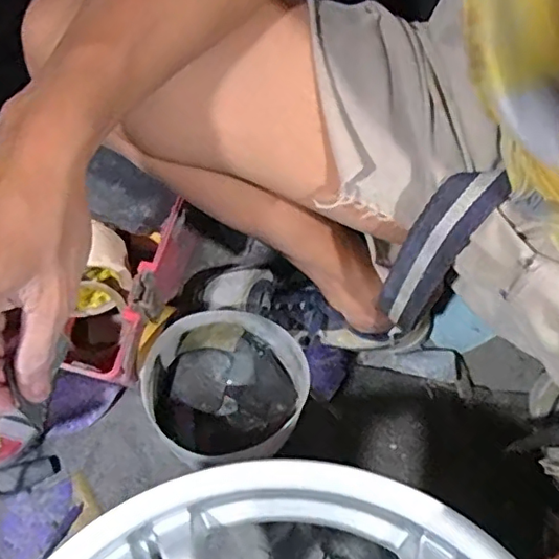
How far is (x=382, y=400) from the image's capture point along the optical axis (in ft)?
2.192

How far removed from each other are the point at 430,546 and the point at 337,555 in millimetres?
187

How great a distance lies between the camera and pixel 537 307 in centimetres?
38.3

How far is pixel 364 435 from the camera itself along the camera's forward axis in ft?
2.130

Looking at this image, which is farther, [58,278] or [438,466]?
[438,466]

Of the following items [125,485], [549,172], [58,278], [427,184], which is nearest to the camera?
[58,278]

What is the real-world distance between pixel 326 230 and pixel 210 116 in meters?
0.173

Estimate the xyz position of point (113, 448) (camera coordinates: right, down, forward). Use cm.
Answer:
(-17.9, 18.3, 64.3)

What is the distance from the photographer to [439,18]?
0.440 m

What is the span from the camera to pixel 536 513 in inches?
24.58

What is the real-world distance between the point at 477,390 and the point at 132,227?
42.5cm

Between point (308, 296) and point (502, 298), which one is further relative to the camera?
point (308, 296)

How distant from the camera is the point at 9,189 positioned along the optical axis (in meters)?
0.285

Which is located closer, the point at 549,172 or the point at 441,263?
the point at 549,172

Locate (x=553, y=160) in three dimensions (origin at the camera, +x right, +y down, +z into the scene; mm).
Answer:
(151, -65, 328)

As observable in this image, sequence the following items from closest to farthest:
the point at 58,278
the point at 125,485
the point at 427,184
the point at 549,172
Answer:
the point at 58,278 < the point at 549,172 < the point at 427,184 < the point at 125,485

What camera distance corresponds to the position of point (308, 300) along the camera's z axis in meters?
0.630

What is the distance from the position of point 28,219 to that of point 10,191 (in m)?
0.016

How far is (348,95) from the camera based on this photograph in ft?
1.363

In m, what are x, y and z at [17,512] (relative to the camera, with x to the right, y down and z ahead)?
(-0.270, 0.240, 0.612)

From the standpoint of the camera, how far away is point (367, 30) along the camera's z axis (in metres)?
0.414

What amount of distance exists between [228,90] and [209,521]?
0.330 m

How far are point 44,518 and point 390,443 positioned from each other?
37.3 cm
